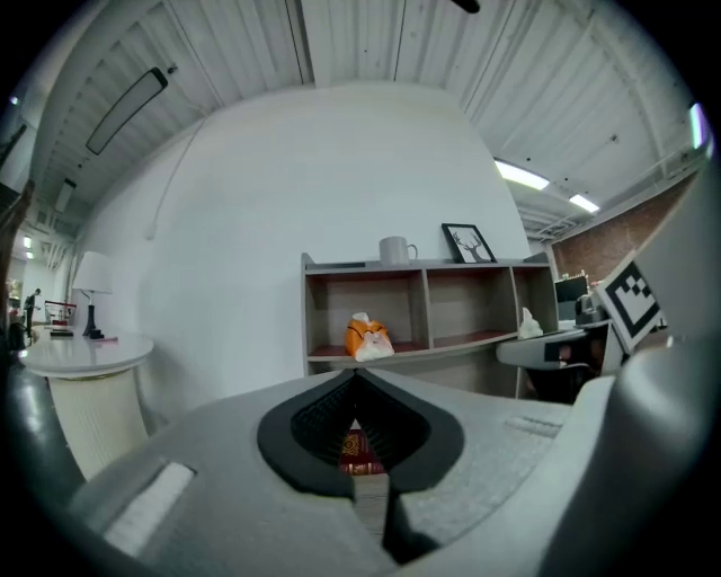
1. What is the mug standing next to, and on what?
The mug is on top of the gray shelf unit, next to a framed picture of a deer.
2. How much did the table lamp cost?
Can't tell from the photo.
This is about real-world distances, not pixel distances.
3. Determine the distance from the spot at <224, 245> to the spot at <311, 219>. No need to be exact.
~373 mm
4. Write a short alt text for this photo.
A fisheye view past a gripper shows a gray shelf against a white wall, with a lamp on a round table to the left.
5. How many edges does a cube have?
A cube has 12 edges.
